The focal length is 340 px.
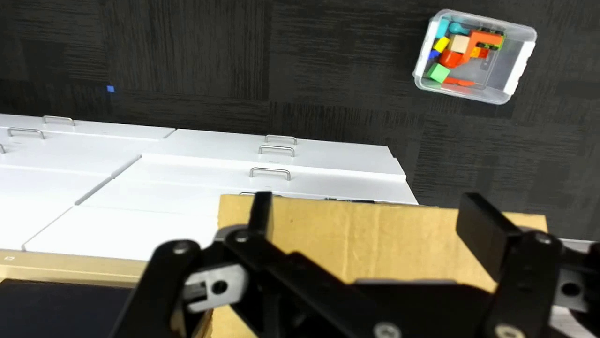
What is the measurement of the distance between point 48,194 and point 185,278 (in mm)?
864

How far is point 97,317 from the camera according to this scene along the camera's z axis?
48.7cm

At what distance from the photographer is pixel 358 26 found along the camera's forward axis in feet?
3.971

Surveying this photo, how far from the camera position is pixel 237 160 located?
100.9 cm

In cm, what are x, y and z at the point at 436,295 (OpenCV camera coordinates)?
(3.6, 3.3, 9.2)

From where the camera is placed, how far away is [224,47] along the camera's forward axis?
49.64 inches

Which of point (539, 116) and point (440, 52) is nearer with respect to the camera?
point (440, 52)

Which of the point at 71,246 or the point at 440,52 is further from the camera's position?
the point at 440,52

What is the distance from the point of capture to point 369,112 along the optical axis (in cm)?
133.9

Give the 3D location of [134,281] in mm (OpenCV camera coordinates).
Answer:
(-273, 181, 559)

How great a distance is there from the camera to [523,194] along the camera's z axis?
4.783ft

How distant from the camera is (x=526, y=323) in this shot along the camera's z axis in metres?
0.072

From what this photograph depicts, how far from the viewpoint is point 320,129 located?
54.26 inches

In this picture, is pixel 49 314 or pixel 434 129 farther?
pixel 434 129

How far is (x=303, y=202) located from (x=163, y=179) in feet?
2.459

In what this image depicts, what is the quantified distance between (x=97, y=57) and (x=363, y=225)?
1418mm

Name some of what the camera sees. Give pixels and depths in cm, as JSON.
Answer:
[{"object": "floor", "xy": [188, 51], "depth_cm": 127.5}, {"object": "drawers", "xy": [281, 162], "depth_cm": 103.0}, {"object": "tub", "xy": [521, 68], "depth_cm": 113.4}]

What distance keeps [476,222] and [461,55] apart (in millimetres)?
1204
